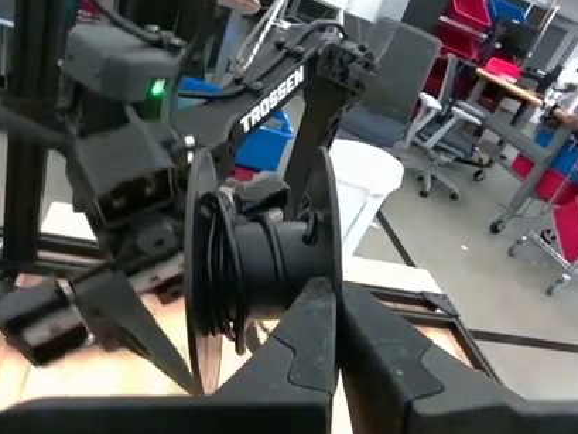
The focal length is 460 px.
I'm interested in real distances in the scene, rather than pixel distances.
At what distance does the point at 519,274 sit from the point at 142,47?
3.27 meters

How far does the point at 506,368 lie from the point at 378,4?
12.983 ft

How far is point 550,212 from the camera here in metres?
3.34

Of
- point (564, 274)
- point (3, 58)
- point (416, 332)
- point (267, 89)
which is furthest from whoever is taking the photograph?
point (564, 274)

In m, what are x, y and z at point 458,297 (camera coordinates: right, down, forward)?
(0.957, 0.455, 2.558)

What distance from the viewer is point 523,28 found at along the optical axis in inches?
171.81

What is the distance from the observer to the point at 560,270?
10.596ft

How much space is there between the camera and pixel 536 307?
9.055 feet

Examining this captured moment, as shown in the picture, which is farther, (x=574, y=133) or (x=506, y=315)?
(x=574, y=133)

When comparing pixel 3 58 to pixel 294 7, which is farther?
pixel 294 7

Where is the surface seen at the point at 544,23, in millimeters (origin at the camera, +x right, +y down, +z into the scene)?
(2576, -1950, 4552)

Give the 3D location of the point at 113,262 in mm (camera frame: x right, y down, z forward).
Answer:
(-98, 25, 255)

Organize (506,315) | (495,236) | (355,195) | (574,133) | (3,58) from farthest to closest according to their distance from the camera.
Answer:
1. (495,236)
2. (574,133)
3. (506,315)
4. (3,58)
5. (355,195)

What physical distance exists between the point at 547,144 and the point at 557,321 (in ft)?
4.76

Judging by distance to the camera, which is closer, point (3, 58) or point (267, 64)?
point (267, 64)

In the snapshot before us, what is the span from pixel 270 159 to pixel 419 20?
3.07 meters

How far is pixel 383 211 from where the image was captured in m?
3.20

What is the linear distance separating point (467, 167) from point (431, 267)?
7.404 feet

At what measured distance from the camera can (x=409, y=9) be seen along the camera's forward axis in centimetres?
440.8

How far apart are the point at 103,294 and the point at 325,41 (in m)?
0.34

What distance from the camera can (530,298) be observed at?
283.7cm

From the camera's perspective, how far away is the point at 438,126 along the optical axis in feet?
12.05

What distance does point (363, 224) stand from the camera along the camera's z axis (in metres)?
2.13
